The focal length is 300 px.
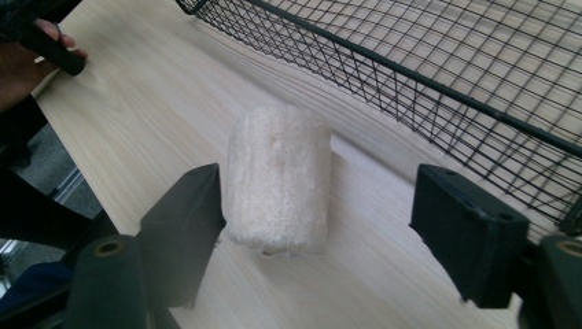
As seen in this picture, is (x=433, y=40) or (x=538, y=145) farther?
(x=433, y=40)

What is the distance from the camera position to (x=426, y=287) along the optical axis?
171mm

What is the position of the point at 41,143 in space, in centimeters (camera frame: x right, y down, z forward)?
(-112.3, -9.5, 133.7)

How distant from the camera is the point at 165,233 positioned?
0.222ft

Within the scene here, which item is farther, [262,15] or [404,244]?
[262,15]

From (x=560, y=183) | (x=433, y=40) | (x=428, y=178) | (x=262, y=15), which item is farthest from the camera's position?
(x=262, y=15)

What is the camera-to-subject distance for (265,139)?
0.17 metres

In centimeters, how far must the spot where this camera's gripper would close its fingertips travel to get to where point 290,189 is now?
4.9

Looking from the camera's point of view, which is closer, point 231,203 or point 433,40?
point 231,203

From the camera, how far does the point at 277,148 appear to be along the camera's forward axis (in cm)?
16.6

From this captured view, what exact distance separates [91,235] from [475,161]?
52.2cm

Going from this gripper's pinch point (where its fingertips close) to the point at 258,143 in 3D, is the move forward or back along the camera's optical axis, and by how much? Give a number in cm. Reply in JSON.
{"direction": "forward", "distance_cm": 5.5}

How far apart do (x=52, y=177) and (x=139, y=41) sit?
122.2cm

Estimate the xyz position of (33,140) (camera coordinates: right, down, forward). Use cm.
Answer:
(-118.0, -10.9, 135.9)

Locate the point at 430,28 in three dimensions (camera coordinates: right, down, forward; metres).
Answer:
(0.108, -0.105, 0.228)

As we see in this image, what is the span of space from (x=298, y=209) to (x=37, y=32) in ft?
1.10

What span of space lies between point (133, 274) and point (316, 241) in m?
0.11

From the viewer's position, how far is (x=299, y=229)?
154mm

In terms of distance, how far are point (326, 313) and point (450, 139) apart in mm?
137

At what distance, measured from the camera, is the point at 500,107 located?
191mm

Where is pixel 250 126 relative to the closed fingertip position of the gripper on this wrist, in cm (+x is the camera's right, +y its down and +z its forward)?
(-3.2, -2.8, 5.9)

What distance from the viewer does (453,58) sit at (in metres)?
0.21

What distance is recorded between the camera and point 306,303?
187 mm

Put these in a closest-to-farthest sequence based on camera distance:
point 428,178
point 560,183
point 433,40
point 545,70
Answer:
point 428,178 < point 560,183 < point 545,70 < point 433,40

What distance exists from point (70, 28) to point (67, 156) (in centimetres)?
105.7

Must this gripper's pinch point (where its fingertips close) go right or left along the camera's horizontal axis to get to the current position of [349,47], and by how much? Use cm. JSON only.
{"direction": "right", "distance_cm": 2.1}

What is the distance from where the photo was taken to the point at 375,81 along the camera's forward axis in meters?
0.23
